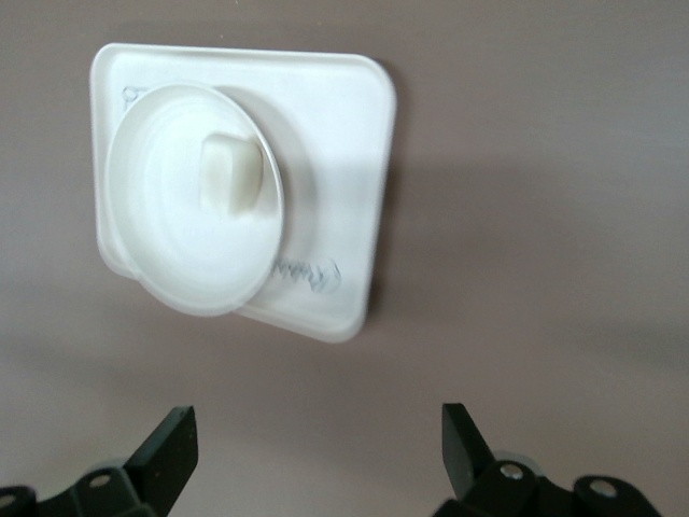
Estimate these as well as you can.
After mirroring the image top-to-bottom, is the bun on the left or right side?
left
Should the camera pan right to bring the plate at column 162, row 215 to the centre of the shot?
no
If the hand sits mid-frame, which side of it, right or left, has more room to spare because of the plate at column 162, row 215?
right
